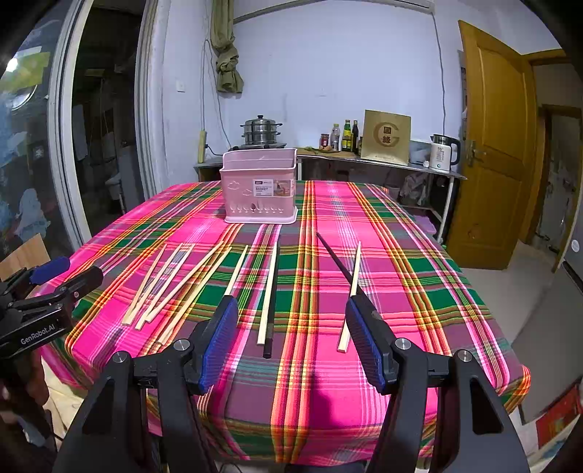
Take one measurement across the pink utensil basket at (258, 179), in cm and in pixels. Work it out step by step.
Real span ≈ 14.5 cm
Opposite edges: (221, 187), (295, 185)
Span in the image = √((295 - 221)² + (187 - 185)²) = 74 px
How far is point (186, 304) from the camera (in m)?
0.24
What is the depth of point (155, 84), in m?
0.91
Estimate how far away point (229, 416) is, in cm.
13.1
